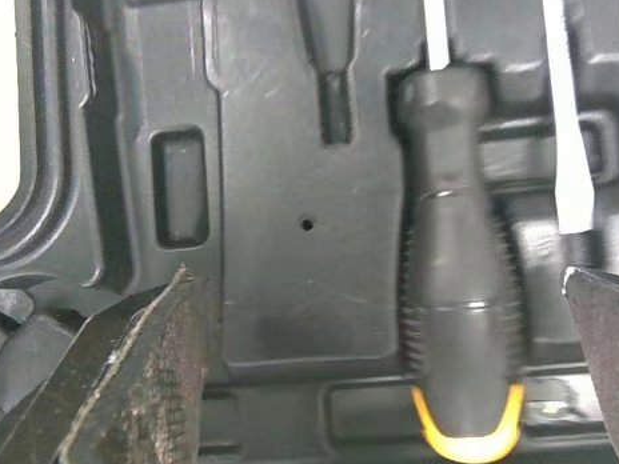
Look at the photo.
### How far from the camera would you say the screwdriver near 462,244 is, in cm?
About 11.2 centimeters from the camera.

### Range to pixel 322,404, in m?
That's 0.131 meters.

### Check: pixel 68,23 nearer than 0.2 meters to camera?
yes

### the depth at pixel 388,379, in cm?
That's 12.4 centimeters.

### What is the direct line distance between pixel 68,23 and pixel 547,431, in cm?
I'd say 15.3 centimeters.

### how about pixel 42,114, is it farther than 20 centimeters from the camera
no

